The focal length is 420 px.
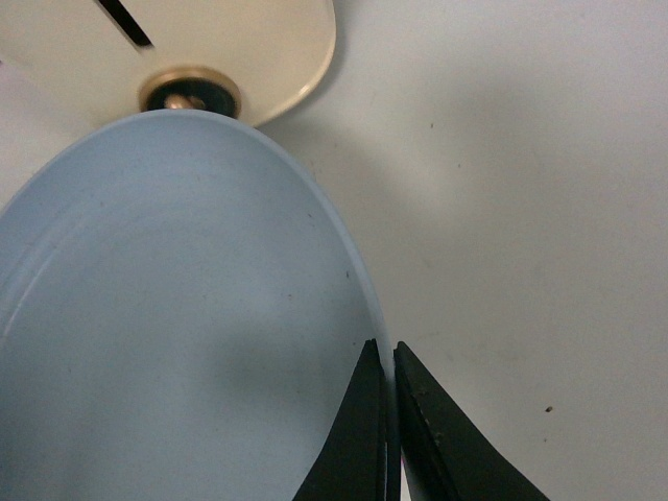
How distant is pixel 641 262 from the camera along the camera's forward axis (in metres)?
0.161

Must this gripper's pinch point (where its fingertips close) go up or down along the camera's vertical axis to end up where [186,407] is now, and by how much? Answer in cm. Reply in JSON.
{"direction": "down", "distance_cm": 2.7}

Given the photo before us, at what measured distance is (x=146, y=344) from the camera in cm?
14.7

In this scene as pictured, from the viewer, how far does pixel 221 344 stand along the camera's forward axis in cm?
13.4

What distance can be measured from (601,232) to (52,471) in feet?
0.753

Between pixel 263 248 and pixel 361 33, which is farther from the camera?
pixel 361 33

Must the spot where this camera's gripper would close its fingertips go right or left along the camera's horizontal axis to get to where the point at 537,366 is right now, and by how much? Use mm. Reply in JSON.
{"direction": "right", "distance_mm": 69}

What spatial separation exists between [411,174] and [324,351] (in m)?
0.100

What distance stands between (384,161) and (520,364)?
103 millimetres

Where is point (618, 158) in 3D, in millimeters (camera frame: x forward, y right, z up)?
(173, 119, 41)

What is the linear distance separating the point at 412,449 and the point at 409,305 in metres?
0.093

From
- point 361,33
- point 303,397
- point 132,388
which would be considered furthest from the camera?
point 361,33

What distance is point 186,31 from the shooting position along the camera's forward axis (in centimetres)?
13.6

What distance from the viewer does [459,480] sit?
6.0 centimetres

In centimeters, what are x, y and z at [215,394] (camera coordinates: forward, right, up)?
(13.0, -3.7, -4.4)

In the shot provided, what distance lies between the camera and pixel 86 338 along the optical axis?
161mm

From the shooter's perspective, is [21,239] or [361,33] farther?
[361,33]

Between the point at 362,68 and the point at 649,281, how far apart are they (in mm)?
156

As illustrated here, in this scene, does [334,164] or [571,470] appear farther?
[334,164]

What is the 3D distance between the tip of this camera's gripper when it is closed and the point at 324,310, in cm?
2.2

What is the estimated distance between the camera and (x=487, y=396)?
157 millimetres

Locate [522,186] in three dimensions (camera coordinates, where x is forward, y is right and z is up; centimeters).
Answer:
(17.6, 8.0, 3.0)

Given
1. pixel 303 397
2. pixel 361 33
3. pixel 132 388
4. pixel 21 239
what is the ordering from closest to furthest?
pixel 303 397
pixel 132 388
pixel 21 239
pixel 361 33

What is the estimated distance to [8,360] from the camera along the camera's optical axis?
0.164m

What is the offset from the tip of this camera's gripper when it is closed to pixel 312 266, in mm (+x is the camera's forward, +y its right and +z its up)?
(21, -14, 19)

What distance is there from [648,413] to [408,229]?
0.360ft

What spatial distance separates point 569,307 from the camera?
0.160 metres
